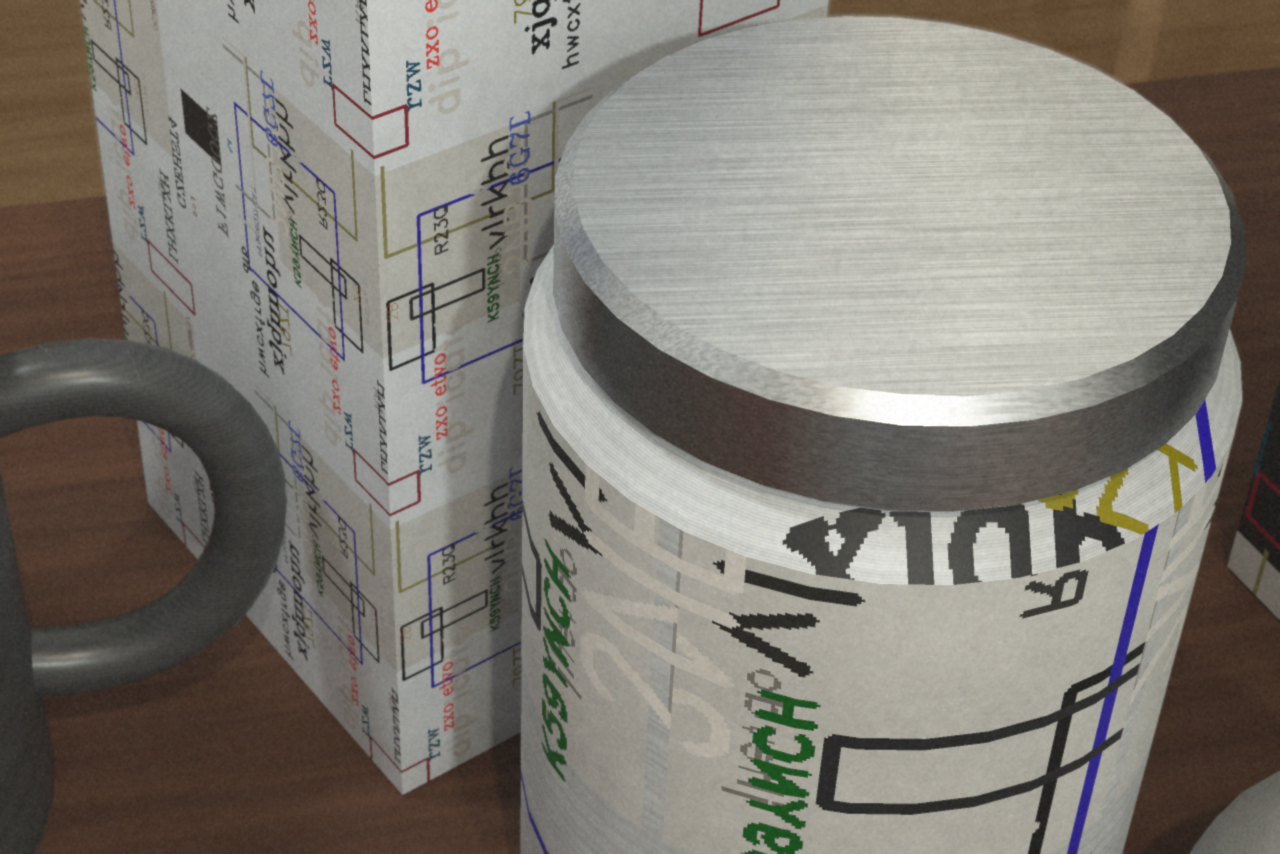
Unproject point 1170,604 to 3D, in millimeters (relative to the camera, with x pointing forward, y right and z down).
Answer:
(255, 58, 19)

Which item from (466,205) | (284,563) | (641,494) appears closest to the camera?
(641,494)

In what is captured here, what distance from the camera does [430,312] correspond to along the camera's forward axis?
286mm

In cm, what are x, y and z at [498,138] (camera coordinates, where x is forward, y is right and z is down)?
(27.7, -1.7, -3.4)

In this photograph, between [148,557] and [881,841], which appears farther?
[148,557]

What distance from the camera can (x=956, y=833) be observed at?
0.26 metres

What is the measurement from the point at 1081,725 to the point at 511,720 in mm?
113

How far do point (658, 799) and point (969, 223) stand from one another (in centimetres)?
7.4

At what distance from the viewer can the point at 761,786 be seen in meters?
0.25

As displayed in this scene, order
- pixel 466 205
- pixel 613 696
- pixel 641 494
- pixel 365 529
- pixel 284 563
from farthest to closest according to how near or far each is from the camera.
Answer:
pixel 284 563
pixel 365 529
pixel 466 205
pixel 613 696
pixel 641 494

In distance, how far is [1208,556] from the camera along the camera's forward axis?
38.4cm

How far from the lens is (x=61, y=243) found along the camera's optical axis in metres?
0.44

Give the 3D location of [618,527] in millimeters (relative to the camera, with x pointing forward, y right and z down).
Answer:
(243, -2, 10)

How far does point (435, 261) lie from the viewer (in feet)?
0.93

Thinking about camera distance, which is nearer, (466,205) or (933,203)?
(933,203)

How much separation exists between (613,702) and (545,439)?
3.1 cm

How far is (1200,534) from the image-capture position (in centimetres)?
25.4

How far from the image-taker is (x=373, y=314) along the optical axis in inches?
11.14

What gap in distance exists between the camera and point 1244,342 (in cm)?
42.8

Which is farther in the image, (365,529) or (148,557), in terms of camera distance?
(148,557)

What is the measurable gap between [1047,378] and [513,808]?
0.462 ft

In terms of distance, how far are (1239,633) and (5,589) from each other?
19.0 centimetres

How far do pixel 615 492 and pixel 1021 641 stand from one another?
0.04m
